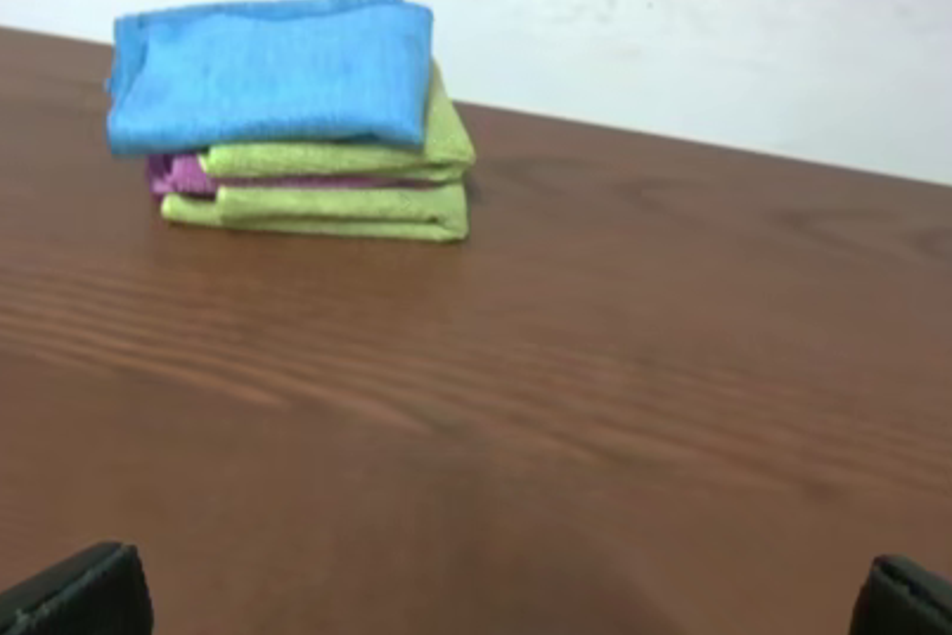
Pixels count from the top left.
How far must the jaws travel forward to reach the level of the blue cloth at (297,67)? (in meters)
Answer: 0.356 m
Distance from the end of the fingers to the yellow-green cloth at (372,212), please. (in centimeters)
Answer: 35.1 cm
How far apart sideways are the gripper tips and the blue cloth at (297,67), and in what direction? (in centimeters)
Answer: 10.6 cm to the left
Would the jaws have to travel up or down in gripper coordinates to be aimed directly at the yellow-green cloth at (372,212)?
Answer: down
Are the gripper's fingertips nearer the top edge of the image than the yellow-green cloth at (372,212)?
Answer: no
